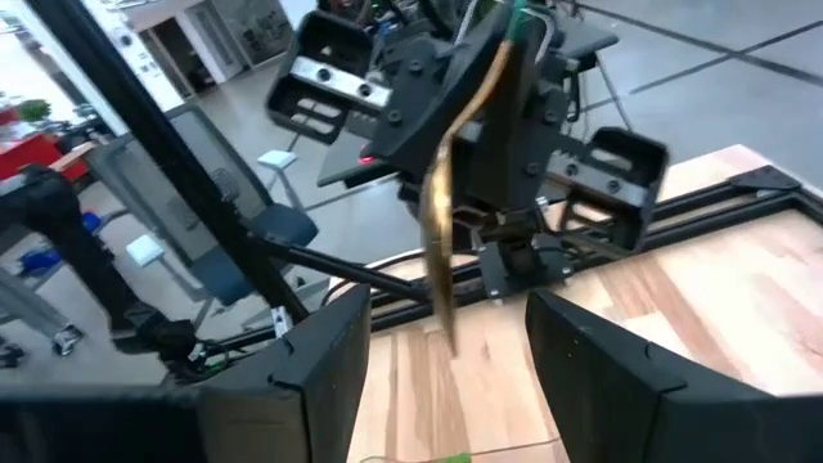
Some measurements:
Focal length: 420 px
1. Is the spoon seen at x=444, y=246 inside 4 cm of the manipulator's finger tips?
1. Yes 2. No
1
